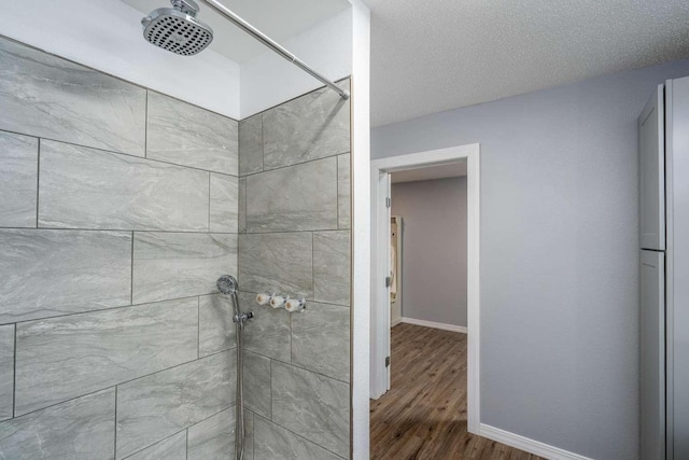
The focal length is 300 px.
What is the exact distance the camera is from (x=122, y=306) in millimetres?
1254

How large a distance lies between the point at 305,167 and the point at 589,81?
1.89m

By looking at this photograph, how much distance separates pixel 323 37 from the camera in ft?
4.44

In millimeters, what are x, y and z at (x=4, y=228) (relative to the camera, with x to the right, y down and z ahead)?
(-1134, -4, 998)

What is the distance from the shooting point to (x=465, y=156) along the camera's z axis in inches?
90.6

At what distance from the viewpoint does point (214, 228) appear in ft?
5.26

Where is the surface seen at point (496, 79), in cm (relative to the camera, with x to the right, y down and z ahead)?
(96, -95, 188)

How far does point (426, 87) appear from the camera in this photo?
2014 millimetres

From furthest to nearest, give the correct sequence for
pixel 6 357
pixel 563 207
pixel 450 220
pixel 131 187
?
pixel 450 220, pixel 563 207, pixel 131 187, pixel 6 357

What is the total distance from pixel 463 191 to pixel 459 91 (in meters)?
3.01

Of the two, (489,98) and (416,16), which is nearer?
(416,16)

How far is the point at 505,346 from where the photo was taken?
2129 millimetres

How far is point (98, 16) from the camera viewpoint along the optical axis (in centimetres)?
121

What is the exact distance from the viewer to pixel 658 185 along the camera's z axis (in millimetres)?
1359

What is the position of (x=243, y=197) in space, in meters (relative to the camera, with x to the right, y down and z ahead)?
(-0.57, -0.18, 1.69)

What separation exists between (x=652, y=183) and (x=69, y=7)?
8.63ft

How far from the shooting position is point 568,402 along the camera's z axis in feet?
6.24

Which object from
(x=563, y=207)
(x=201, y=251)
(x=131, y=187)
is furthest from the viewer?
(x=563, y=207)

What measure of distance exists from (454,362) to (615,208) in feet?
8.12

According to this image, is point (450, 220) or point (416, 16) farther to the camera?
point (450, 220)

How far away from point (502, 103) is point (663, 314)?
5.12 ft

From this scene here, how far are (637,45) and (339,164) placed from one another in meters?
1.68

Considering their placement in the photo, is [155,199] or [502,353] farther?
[502,353]
